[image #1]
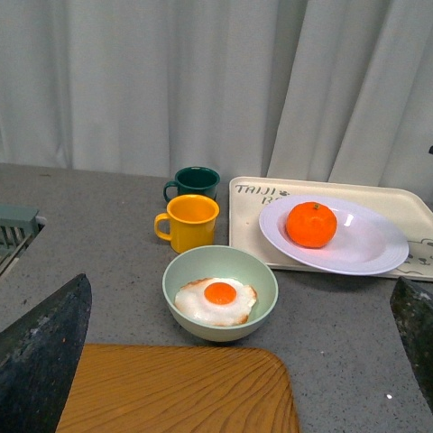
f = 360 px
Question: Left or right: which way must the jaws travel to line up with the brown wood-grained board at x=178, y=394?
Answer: left

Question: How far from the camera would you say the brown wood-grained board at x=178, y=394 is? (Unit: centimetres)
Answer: 34.8 centimetres

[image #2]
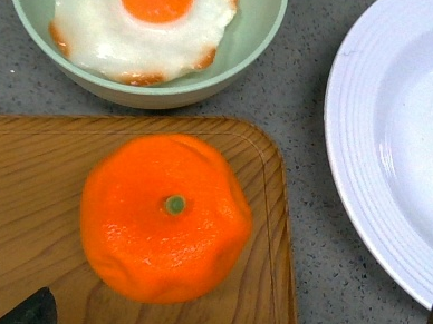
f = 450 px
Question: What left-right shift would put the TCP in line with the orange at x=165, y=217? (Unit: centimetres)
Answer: left 2.2 centimetres

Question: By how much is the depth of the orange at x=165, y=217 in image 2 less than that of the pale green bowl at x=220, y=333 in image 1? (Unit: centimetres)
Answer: 20.4 centimetres

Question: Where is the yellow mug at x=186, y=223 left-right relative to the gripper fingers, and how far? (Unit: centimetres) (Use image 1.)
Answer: left 3.5 centimetres

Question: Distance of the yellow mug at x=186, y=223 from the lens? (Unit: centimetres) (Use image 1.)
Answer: 50.5 centimetres

